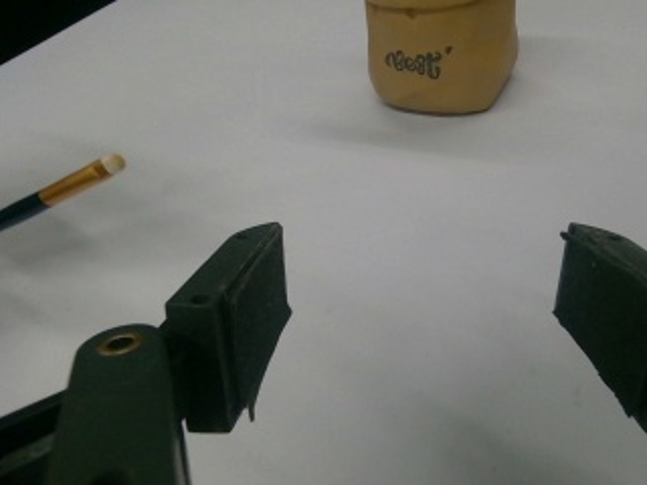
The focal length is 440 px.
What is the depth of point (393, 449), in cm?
13.3
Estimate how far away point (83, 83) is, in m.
0.40
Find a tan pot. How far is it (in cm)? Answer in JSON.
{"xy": [443, 45], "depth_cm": 21.0}
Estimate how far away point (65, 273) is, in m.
0.22
